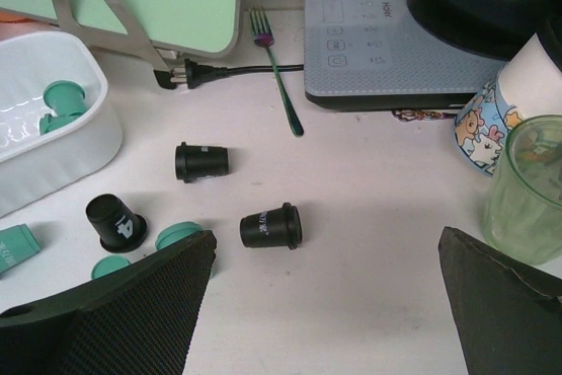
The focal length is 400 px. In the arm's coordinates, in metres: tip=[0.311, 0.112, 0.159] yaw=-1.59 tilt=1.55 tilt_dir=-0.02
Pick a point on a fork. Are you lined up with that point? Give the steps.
Fork: at (261, 32)
Spot straight below the gripper: (328, 360)
Offset right in the picture: about -0.079 m
Offset up in the picture: about 0.376 m
Picture right, in the arm's axes = (cos(yaw), sin(yaw)) = (cos(-1.59), sin(-1.59)) = (-0.019, -1.000)
Picture up, in the arm's axes = (-sin(yaw), cos(yaw)) = (1.000, -0.019)
Move = offset right * picture right + offset up * picture up = -0.079 * (-0.019, -1.000) + 0.376 * (1.000, -0.019) = (0.378, 0.072) m
New position = tip + move = (0.311, 0.112) + (0.378, 0.072) = (0.689, 0.184) m
Distance to move = sqrt(0.378^2 + 0.072^2) = 0.385 m
Lined up (within 0.02 m)? 0.385 >= 0.02, so no
